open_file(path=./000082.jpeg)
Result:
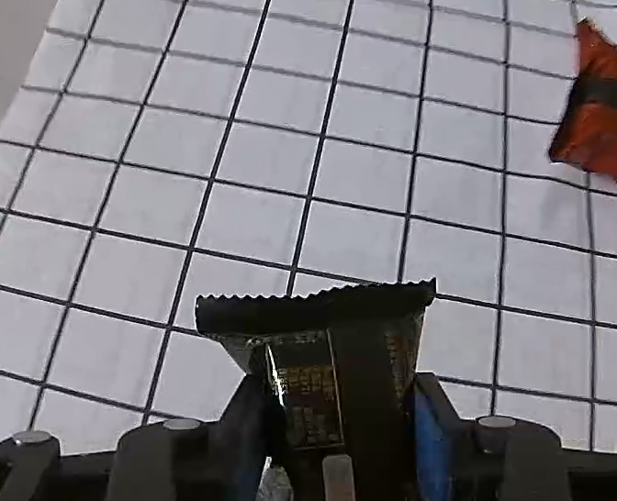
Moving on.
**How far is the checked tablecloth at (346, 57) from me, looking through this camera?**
The camera depth at the checked tablecloth at (346, 57) is 14.5 inches.

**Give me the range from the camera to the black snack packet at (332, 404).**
Relative to the camera, the black snack packet at (332, 404) sits at a depth of 5.1 inches.

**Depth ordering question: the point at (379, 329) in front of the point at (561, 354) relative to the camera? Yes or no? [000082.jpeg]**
Yes

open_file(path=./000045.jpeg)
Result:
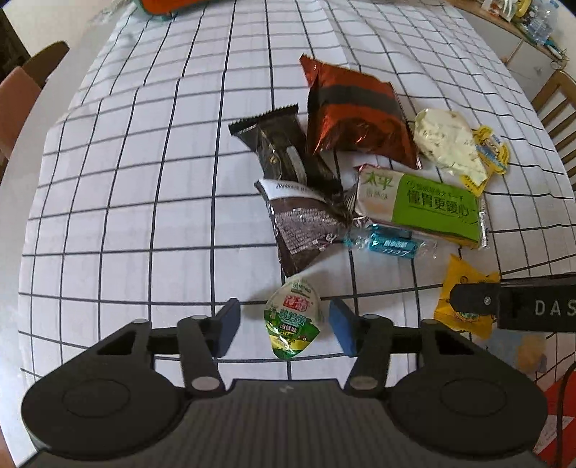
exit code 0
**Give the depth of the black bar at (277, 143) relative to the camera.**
From the lens, the black bar at (277, 143) is about 6.7 inches away.

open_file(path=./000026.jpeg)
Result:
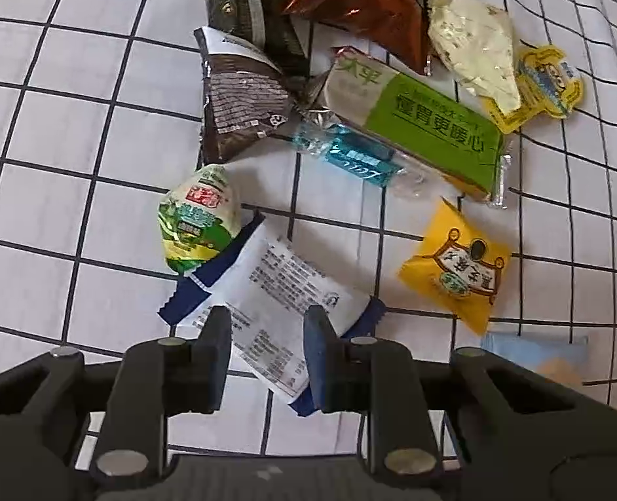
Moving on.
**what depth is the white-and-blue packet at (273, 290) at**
The white-and-blue packet at (273, 290) sits 8.4 inches from the camera.

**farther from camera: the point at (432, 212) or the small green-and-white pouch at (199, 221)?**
Of the pair the point at (432, 212) and the small green-and-white pouch at (199, 221), the one farther out is the point at (432, 212).

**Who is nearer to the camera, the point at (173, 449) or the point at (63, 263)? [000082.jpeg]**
Looking at the point at (173, 449) and the point at (63, 263), the camera sits closer to the point at (173, 449).

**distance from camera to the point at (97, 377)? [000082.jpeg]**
In camera coordinates, the point at (97, 377) has a depth of 10.9 inches.

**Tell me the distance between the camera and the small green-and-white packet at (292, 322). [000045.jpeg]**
The depth of the small green-and-white packet at (292, 322) is 6.0 inches.

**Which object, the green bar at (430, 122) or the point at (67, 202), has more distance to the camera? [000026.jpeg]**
Depth comparison of the green bar at (430, 122) and the point at (67, 202): the farther is the green bar at (430, 122).

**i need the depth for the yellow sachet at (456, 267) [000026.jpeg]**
The yellow sachet at (456, 267) sits 9.2 inches from the camera.

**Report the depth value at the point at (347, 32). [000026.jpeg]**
Seen from the camera, the point at (347, 32) lies at a depth of 10.2 inches.

